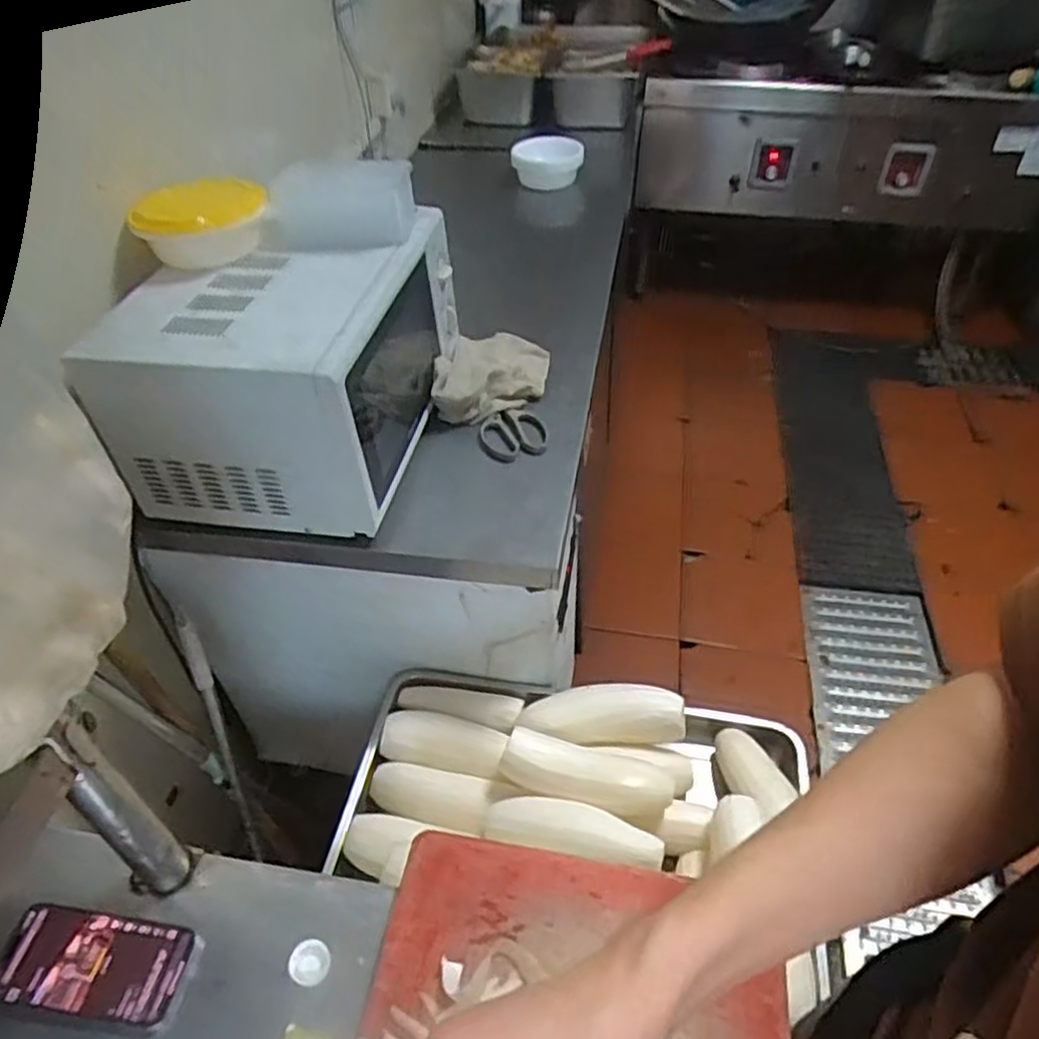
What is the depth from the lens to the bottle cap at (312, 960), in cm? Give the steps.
Edges: (309, 938), (309, 987)
Physical size parallel to the image plane ≈ 3.8 cm
Size in the image = 987 − 938 = 49 px
Focal length ≈ 740 px
Depth = focal length × physical size / size in the image = 740 × 3.8 / 49 = 57.4 cm
